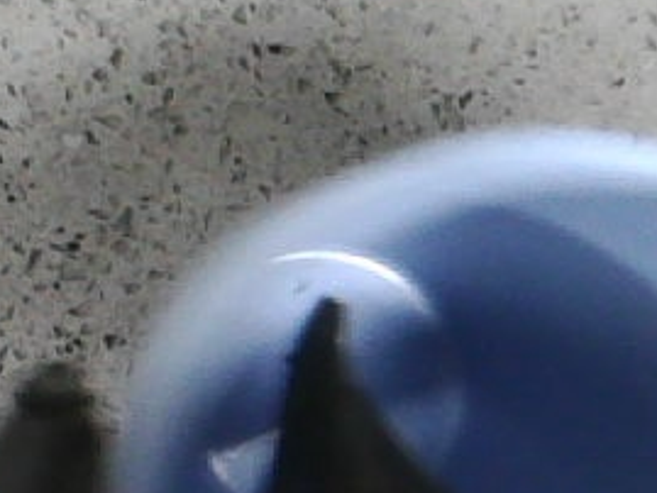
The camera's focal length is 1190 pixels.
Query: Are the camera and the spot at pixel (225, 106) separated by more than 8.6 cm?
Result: yes
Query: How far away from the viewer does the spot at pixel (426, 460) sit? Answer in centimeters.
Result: approx. 19.3 cm
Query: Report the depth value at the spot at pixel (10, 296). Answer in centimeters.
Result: approx. 19.3 cm
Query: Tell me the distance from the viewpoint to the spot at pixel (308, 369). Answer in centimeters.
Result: approx. 13.1 cm
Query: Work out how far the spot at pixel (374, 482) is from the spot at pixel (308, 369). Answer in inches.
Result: approx. 1.2 in
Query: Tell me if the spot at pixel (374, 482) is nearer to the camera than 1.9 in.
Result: no
